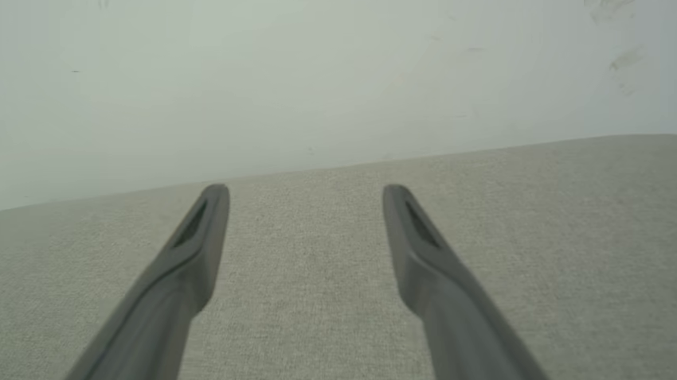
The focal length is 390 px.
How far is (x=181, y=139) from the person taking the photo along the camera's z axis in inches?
27.05

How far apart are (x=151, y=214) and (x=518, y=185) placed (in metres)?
0.398

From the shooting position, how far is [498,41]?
0.572 metres

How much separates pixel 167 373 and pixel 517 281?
10.24 inches

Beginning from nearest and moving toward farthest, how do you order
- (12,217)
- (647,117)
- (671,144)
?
(671,144)
(12,217)
(647,117)

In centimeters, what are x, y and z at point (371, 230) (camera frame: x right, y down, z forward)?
(2.8, 3.5, 34.6)

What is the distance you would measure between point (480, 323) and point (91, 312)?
0.341 m

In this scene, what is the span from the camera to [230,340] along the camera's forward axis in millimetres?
265

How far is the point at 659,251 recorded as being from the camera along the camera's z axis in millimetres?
285

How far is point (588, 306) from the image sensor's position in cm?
25.5

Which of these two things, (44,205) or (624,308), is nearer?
(624,308)

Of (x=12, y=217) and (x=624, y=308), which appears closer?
(x=624, y=308)

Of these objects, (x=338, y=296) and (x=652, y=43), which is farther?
(x=652, y=43)

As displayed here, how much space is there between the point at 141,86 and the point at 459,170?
54.1cm

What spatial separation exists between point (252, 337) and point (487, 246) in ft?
0.609

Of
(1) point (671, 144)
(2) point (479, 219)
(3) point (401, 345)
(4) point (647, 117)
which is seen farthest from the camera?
(4) point (647, 117)

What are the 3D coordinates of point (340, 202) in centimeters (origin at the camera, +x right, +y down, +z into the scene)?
(0.1, 1.2, 40.0)

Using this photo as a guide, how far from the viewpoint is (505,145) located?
65.4cm

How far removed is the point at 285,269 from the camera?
1.044 feet

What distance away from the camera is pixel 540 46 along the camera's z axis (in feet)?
1.876

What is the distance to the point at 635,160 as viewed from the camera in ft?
1.279

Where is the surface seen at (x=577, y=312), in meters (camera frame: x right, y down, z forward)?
(0.146, 0.075, 0.252)

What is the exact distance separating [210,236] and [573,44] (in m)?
0.637
